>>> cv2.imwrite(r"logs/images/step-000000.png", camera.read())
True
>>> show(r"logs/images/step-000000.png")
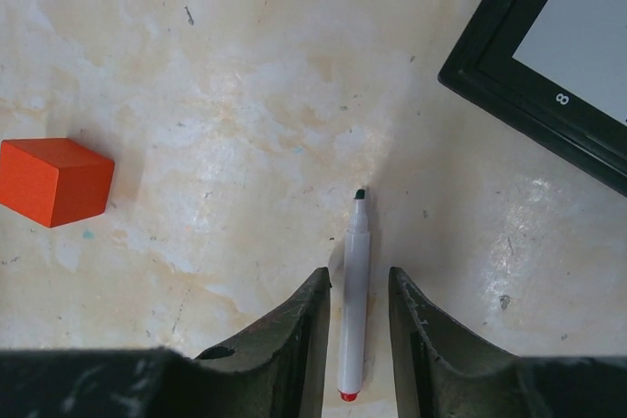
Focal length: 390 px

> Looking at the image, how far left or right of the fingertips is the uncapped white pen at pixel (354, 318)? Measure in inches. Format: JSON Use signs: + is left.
{"left_in": 0.1}
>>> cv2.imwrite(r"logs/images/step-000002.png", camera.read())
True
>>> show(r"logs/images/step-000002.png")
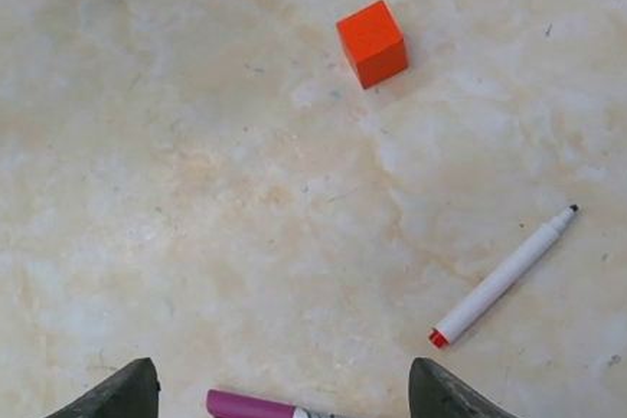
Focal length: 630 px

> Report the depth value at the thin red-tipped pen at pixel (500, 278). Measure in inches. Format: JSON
{"value_in": 10.6}
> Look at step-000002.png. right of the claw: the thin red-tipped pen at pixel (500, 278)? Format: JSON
{"value": true}
